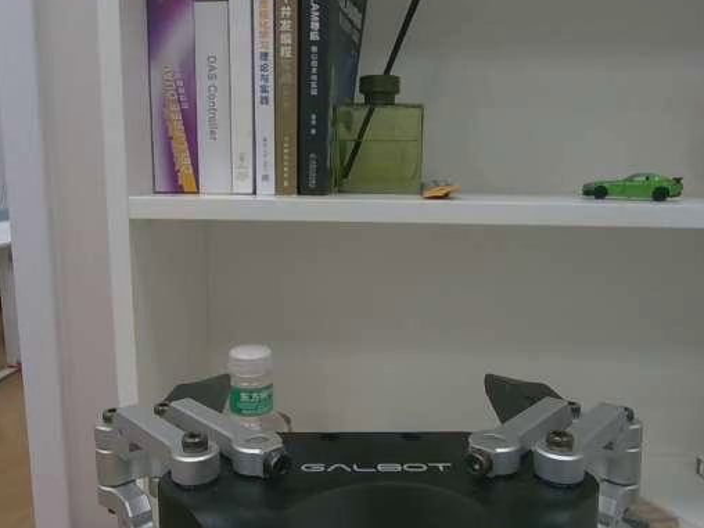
the spot at <216, 46> depth from viewpoint: 47 centimeters
measured distance the spot at <216, 46> to the spot at <122, 298>: 23 centimeters
the spot at <477, 388> depth from viewpoint: 71 centimeters
the spot at <449, 99> distance from the spot at <539, 11>: 14 centimeters
distance from the spot at <279, 35> to the spot at <146, 219>: 20 centimeters
the spot at <279, 35> z distance from camera: 47 centimeters
camera-nearest of the spot at <539, 11> and the spot at <146, 219>: the spot at <146, 219>
